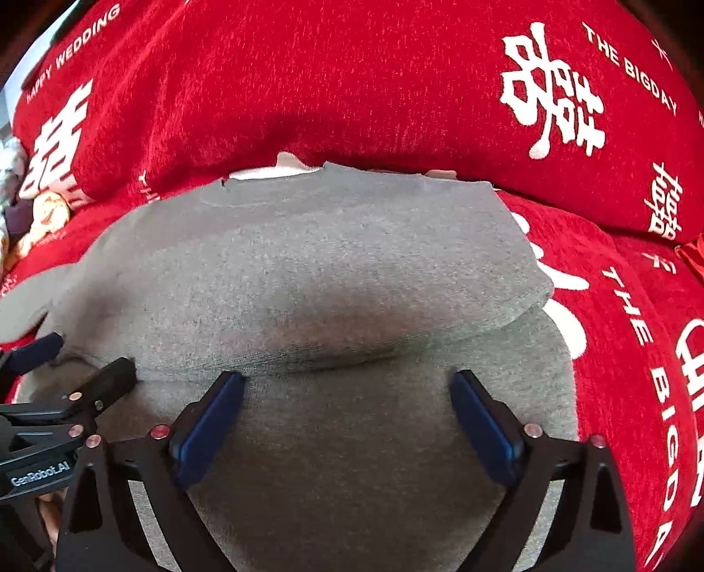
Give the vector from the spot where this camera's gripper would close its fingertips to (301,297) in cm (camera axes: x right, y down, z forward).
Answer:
(-2.4, -3.8, 1.5)

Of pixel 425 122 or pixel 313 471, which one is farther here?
pixel 425 122

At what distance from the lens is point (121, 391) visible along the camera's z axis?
0.326 ft

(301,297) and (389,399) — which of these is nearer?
(389,399)

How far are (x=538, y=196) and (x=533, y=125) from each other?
0.323 ft

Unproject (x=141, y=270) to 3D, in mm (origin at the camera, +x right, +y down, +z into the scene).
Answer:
(-167, -25, 175)

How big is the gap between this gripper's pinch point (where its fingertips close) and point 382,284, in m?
0.051

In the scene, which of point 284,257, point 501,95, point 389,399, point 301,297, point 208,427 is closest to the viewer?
point 208,427

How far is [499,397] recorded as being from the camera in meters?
0.102

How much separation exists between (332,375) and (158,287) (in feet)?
0.454

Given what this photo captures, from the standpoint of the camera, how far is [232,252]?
0.175m

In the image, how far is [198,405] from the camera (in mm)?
82

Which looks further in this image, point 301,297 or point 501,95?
point 501,95

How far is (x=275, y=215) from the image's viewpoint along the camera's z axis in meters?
0.215

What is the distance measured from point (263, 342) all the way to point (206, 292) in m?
0.064

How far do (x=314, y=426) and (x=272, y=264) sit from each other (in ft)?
0.337

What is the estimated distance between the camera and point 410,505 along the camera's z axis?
78 millimetres

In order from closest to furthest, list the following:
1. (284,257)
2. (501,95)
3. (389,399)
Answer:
(389,399), (284,257), (501,95)

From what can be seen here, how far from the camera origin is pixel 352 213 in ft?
0.666

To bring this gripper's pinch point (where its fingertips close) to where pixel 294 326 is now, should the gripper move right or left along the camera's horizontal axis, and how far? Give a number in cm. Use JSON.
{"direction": "left", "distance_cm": 2.5}

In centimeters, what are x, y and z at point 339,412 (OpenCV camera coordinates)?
(-0.2, 4.6, 10.5)

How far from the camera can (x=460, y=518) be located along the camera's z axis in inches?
2.79

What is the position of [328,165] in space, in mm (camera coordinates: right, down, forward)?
(-19, -155, 282)

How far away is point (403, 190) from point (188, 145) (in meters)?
0.272

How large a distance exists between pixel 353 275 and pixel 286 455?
0.099m

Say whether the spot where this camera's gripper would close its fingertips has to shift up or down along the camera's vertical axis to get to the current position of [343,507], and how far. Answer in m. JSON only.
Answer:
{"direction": "down", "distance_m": 0.040}

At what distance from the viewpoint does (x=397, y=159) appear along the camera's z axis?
26.9 cm
